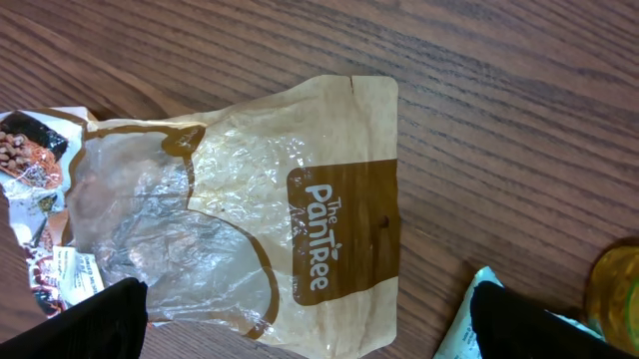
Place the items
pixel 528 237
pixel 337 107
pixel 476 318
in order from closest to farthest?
pixel 476 318 → pixel 337 107 → pixel 528 237

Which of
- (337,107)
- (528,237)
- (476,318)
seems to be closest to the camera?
(476,318)

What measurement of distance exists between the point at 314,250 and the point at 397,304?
7.3 centimetres

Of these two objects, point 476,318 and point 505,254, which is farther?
point 505,254

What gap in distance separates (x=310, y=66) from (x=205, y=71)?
0.06 metres

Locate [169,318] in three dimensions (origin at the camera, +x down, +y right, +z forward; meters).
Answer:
(0.076, -0.080, 0.174)

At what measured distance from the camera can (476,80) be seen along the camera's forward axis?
17.0cm

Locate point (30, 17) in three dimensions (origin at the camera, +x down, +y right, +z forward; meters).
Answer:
(-0.094, -0.168, 0.189)

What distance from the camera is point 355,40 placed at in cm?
17.3

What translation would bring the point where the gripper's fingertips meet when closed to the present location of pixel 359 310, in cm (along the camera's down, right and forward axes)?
(3.7, 2.4, 8.0)

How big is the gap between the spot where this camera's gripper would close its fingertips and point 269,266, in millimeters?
69

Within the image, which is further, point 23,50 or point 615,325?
point 23,50

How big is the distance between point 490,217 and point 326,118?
10.8cm

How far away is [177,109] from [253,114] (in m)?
0.06

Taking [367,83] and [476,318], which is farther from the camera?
[367,83]

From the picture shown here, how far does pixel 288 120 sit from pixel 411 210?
8.7cm

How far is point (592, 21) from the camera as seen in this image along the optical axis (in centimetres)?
16.0

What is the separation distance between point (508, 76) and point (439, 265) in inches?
4.31

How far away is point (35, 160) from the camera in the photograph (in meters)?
0.18

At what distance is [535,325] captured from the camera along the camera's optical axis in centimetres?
6.9

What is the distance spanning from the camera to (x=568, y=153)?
17.1cm

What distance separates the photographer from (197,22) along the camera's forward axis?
0.590 feet

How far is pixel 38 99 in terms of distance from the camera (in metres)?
0.20

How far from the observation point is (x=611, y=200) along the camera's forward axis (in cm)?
17.2

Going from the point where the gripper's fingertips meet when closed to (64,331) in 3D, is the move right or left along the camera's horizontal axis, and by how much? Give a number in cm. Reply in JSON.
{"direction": "left", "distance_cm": 5.1}

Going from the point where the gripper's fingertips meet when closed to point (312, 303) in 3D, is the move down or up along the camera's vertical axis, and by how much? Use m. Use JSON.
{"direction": "down", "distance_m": 0.028}

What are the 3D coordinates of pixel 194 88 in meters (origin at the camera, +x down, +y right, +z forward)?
(-0.052, -0.070, 0.186)
